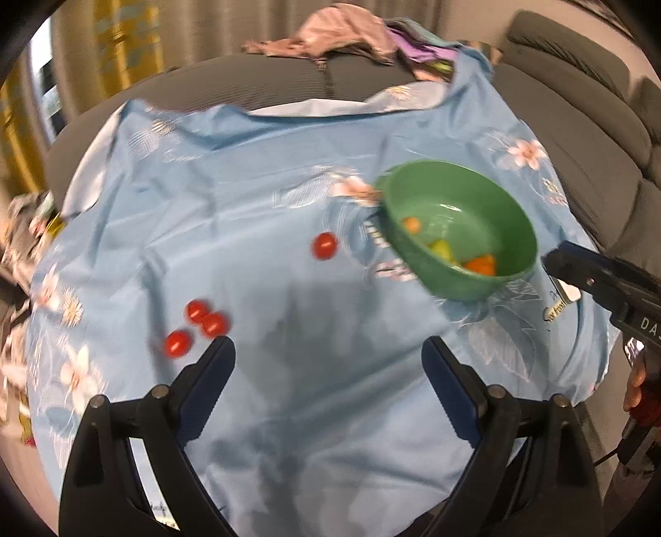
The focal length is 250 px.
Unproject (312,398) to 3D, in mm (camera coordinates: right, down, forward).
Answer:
(-16, 114, 204)

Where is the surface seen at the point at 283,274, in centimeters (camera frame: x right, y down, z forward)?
(-5.5, 0.5, 28.7)

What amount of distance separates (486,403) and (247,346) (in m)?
0.222

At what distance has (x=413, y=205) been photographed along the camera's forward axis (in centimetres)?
34.4

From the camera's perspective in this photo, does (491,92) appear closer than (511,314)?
No

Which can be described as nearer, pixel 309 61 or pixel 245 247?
pixel 245 247

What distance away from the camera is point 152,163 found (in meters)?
0.394

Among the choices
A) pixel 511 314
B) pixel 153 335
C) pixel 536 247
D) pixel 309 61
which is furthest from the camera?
pixel 309 61

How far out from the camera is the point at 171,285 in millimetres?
269

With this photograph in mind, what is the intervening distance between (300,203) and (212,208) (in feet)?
0.410

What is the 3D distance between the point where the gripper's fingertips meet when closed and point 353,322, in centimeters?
12.6

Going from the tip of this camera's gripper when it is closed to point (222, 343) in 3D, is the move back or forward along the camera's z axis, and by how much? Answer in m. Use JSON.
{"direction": "back", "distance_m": 0.037}

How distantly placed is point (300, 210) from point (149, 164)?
1.187 ft

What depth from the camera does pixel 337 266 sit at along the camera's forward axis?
0.974 feet

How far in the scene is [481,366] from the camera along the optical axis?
0.719 ft

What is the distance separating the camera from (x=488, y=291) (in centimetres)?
22.9

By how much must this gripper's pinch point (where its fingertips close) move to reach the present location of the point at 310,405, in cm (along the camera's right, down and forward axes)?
(-1.8, 8.4, 6.9)

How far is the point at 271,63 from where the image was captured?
439mm

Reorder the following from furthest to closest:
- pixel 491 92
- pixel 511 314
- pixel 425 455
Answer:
pixel 491 92
pixel 511 314
pixel 425 455

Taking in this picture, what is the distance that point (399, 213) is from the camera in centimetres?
33.1

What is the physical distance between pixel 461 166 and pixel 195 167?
46.9 cm

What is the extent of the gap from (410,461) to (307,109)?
0.644m

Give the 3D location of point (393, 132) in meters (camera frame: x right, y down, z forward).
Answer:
(0.130, -0.289, 0.464)

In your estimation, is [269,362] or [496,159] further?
[496,159]

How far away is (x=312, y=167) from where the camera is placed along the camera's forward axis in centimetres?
41.7

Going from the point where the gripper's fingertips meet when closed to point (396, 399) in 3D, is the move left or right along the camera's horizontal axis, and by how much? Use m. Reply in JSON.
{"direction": "right", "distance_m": 0.053}

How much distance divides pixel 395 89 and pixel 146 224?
623 mm
